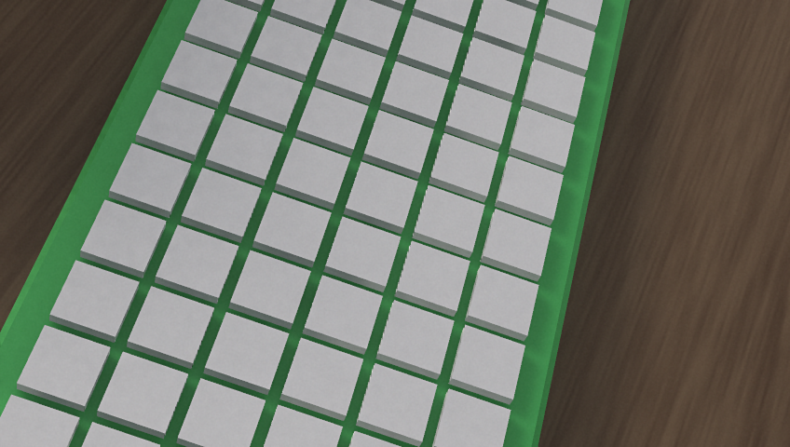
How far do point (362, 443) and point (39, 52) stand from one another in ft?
0.485

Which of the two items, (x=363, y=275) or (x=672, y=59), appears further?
(x=672, y=59)

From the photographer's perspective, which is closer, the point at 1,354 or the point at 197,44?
the point at 1,354

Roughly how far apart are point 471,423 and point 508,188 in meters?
0.072

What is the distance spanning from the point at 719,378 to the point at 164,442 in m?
0.154

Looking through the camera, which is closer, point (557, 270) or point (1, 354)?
point (1, 354)

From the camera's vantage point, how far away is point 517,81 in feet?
1.283

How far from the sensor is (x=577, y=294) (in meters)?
0.376

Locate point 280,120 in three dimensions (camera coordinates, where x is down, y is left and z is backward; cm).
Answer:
(-2.7, 3.0, -36.3)

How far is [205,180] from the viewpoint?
1.139 ft

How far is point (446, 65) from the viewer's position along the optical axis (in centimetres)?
38.8

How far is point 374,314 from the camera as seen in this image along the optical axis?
0.337 m

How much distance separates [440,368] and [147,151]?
93mm

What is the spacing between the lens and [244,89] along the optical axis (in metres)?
0.366

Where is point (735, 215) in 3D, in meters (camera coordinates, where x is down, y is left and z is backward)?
(-0.002, -0.101, -0.405)

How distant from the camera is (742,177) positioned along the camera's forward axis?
0.414 meters

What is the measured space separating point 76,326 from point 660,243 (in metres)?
0.169

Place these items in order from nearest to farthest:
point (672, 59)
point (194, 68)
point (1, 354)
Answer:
1. point (1, 354)
2. point (194, 68)
3. point (672, 59)

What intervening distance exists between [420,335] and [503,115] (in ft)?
0.256

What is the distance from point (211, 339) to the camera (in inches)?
12.84

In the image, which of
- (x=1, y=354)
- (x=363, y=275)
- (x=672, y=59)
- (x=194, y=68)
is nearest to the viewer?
(x=1, y=354)

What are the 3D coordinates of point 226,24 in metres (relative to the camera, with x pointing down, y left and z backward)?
(-0.055, 0.047, -0.377)

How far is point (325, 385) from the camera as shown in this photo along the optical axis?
0.323m
